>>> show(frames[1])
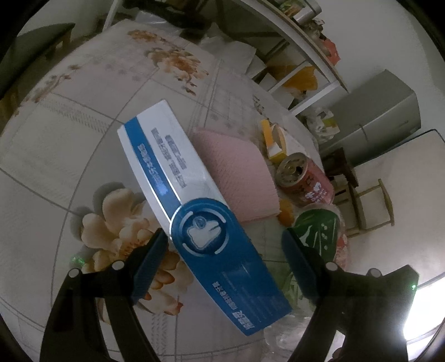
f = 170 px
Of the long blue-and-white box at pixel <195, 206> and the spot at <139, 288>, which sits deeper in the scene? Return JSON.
{"answer": "long blue-and-white box at pixel <195, 206>"}
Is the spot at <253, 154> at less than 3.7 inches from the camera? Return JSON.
{"answer": false}
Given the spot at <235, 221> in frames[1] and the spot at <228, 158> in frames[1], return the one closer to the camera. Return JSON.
{"answer": "spot at <235, 221> in frames[1]"}
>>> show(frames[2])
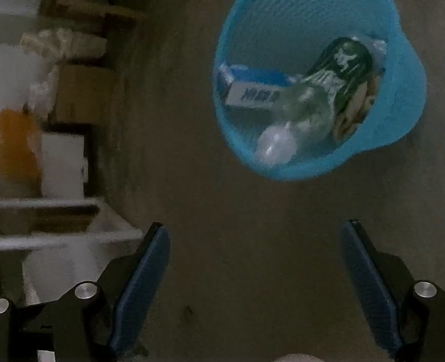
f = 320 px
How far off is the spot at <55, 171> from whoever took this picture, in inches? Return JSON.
{"answer_in": 63.3}
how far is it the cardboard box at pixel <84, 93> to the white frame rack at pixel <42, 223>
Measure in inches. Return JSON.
{"answer_in": 27.8}
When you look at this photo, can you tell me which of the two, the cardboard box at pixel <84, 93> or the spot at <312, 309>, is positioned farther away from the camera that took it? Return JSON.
{"answer": "cardboard box at pixel <84, 93>"}
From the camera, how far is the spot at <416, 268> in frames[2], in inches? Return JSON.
{"answer_in": 15.2}
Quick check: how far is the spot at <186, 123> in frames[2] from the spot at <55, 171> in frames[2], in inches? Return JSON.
{"answer_in": 45.3}
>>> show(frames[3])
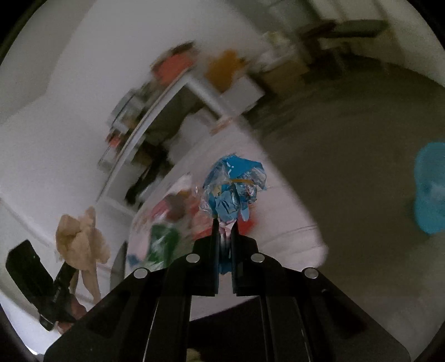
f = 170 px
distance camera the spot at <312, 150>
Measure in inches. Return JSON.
{"answer_in": 31.7}
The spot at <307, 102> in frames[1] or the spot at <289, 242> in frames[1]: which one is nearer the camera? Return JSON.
{"answer": "spot at <289, 242> in frames[1]"}
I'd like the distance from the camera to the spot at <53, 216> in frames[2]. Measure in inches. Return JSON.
{"answer_in": 60.2}
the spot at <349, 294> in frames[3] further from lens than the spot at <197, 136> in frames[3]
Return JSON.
{"answer": false}
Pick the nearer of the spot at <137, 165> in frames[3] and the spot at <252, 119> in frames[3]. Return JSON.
{"answer": "spot at <252, 119> in frames[3]"}
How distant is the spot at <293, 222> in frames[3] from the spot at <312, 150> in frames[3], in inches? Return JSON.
{"answer_in": 28.8}
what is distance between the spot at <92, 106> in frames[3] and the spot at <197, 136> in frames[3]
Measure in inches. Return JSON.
{"answer_in": 62.5}
